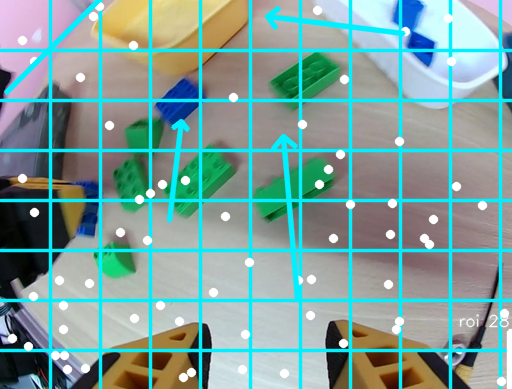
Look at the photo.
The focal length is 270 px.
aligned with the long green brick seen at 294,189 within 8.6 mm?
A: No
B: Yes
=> A
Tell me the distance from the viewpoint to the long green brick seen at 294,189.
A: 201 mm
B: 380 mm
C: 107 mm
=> A
